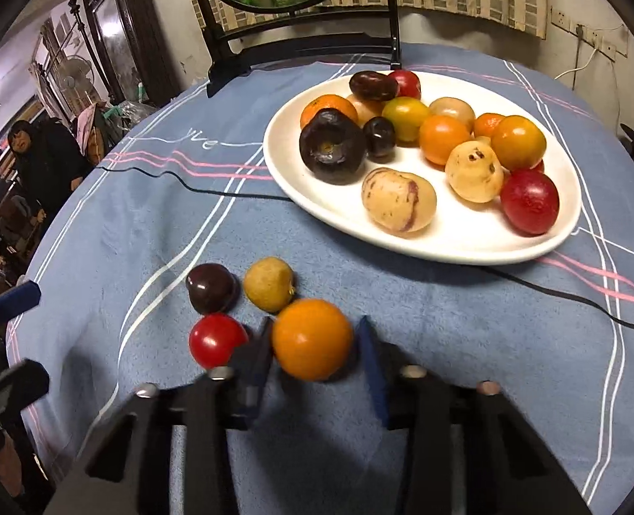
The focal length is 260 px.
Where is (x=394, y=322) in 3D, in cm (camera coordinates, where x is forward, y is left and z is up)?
(12.1, -3.8, -3.2)

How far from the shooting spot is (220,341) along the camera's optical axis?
109 mm

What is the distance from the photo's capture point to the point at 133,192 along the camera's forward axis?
0.758 feet

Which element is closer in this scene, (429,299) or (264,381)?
(264,381)

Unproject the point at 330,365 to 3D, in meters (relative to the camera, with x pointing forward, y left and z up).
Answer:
(0.098, -0.005, -0.044)

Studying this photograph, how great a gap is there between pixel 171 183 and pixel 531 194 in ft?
0.92

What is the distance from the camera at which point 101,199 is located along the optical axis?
0.26 meters

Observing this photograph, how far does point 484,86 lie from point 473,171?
10.22 inches

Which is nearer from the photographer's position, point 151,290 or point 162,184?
point 151,290

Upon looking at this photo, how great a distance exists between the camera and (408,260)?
137mm

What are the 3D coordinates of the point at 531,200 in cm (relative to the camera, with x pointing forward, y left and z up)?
(10.3, -11.8, 3.1)

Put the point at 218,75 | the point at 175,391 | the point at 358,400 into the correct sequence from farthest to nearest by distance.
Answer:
1. the point at 218,75
2. the point at 358,400
3. the point at 175,391

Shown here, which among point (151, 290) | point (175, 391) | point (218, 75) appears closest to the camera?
point (175, 391)

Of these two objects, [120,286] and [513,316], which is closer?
[513,316]

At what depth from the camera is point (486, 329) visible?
0.11m

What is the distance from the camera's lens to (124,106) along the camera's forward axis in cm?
80.6

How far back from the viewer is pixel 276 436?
9.9 cm

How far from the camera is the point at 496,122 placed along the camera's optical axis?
14.4 cm

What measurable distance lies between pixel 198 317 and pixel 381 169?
0.14 m

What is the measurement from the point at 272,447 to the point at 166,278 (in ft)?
0.43

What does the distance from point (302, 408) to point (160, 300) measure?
11.9cm

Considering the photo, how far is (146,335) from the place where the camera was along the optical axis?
13.8 cm

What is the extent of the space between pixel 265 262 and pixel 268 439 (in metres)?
0.09
